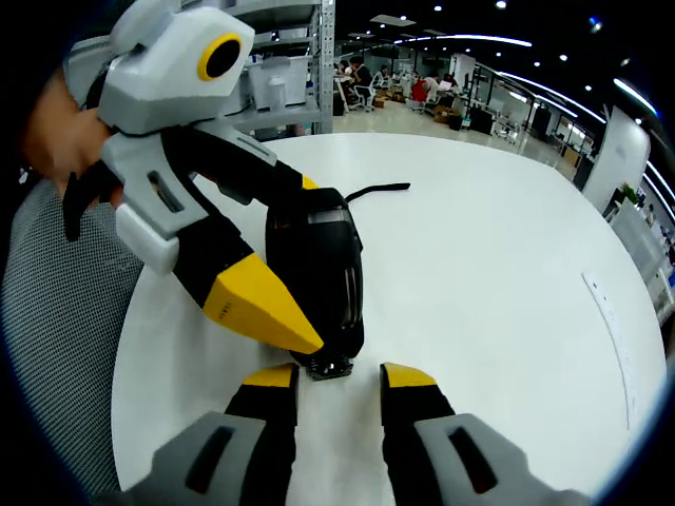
hey which is further back, pixel column 513, row 140 or the case located at column 316, row 270
Answer in a sentence. Looking at pixel column 513, row 140 and the case located at column 316, row 270, the one further back is pixel column 513, row 140.
How far into the scene is pixel column 437, row 85, counting from the camera? Answer in a sentence. Pixel column 437, row 85 has a depth from the camera of 310.4 cm.
i need the depth for pixel column 179, row 106
Answer in a sentence. The distance from the camera to pixel column 179, row 106 is 7.4 cm.
distance from camera to pixel column 526, row 195? Tell me briefly. Pixel column 526, row 195 sits 30.9 cm from the camera.
Find out if pixel column 463, row 102 is farther than 600 cm from the camera No
How far does pixel column 494, row 302 lie from the point of view of this shot? Answer in a sentence. The distance from the camera to pixel column 494, row 302 is 16.3 cm.
Estimate depth: pixel column 485, row 191. Answer in a sentence. Pixel column 485, row 191 lies at roughly 29.2 cm from the camera.
